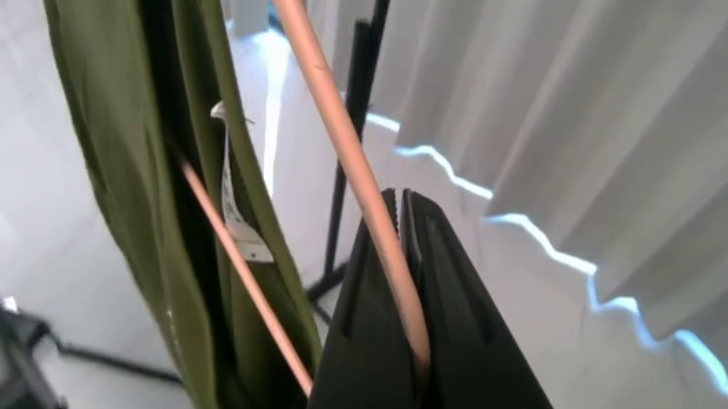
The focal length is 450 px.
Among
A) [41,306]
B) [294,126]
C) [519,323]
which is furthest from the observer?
[294,126]

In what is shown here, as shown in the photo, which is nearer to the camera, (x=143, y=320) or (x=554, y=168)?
(x=143, y=320)

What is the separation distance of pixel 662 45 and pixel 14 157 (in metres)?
1.752

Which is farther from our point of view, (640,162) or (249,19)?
(249,19)

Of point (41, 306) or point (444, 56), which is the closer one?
point (41, 306)

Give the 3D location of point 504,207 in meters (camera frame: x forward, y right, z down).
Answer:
(1.450, 0.456, 0.012)

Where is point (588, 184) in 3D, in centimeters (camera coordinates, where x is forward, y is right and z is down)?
(123.2, 62.0, -5.5)

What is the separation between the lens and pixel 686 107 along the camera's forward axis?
984 millimetres

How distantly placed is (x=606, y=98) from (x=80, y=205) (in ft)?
4.725

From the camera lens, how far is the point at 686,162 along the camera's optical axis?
40.77 inches

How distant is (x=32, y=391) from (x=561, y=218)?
1338mm

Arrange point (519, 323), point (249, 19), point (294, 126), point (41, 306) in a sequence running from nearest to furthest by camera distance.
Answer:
point (41, 306), point (519, 323), point (294, 126), point (249, 19)

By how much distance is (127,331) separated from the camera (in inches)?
40.93

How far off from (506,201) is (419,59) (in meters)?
0.524

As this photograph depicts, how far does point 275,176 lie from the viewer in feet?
4.795

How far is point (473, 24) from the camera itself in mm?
1281

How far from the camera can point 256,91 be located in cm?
173.3

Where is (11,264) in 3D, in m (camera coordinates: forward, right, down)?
(1.106, -0.893, 0.152)

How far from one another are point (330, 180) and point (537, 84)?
2.255ft

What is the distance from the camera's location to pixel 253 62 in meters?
1.853

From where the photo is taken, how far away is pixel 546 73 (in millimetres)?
1184

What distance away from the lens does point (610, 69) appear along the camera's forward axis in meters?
1.064

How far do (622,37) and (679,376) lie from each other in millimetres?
910
